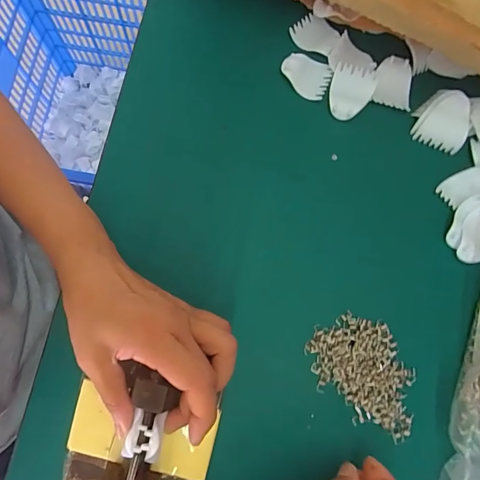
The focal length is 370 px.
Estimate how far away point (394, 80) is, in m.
0.342
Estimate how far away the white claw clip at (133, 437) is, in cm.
24.8
